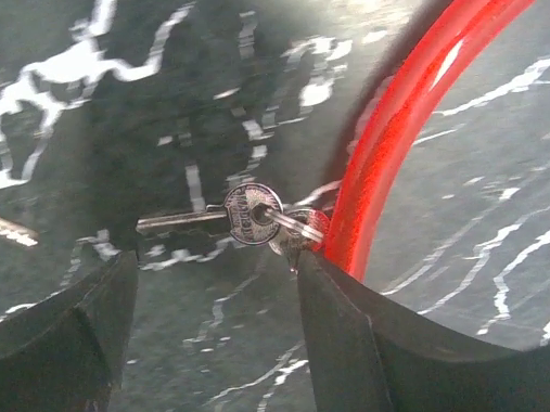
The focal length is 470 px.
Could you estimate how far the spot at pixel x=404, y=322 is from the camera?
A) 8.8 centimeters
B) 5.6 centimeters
A
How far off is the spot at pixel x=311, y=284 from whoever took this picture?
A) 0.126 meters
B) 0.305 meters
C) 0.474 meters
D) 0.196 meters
A
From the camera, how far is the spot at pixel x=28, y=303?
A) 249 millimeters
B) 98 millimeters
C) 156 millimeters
C
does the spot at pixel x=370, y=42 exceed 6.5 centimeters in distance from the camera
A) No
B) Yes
B
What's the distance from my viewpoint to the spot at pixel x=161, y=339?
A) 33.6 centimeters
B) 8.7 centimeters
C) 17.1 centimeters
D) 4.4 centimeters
C
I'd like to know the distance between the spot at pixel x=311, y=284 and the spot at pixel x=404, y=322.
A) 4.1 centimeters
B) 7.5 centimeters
A
